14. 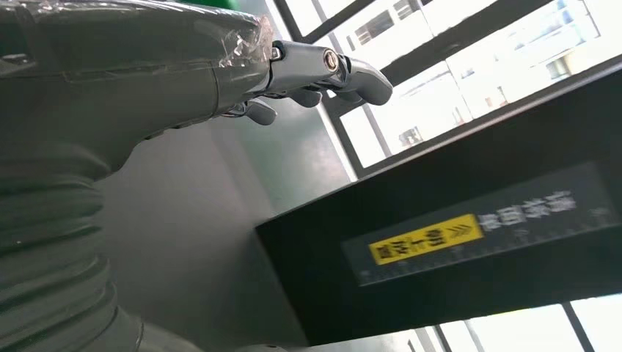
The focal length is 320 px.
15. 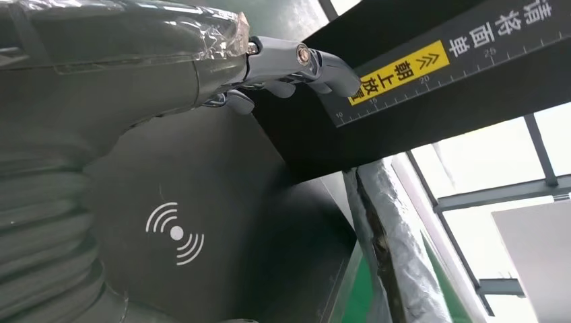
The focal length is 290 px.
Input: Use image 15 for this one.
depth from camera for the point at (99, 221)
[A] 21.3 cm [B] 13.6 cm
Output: A
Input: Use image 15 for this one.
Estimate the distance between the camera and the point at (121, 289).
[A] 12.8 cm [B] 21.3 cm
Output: B
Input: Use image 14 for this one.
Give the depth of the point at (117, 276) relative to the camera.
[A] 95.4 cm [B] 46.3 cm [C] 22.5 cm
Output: C
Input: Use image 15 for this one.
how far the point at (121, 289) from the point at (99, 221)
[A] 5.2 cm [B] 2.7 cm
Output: A
